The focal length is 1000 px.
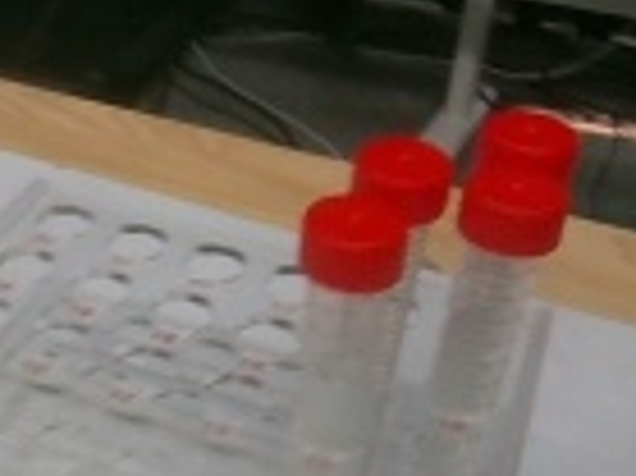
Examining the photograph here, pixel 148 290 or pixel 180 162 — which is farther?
pixel 180 162

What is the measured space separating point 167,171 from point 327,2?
55.20 inches

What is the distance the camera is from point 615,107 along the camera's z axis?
1943mm

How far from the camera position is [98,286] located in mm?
268

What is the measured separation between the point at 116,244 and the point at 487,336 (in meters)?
0.112

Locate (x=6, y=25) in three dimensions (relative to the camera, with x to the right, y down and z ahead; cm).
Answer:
(-51.1, -35.3, 158.5)

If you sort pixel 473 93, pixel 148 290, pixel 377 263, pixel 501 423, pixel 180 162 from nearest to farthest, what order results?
pixel 377 263 → pixel 501 423 → pixel 148 290 → pixel 180 162 → pixel 473 93

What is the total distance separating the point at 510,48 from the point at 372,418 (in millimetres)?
1970

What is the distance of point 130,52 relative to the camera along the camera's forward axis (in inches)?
70.52

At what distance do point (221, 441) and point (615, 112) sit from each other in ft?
5.935

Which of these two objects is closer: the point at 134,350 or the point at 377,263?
the point at 377,263

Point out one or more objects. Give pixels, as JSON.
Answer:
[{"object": "clear rack", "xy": [176, 391]}]

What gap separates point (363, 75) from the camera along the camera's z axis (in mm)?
2007

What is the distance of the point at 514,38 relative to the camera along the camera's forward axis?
216.2cm

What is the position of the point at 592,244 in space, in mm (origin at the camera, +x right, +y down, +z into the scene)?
(116, 4, 469)

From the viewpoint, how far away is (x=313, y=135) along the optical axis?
1.801 metres

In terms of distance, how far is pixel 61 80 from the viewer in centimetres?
169.7

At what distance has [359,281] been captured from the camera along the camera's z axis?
195 millimetres
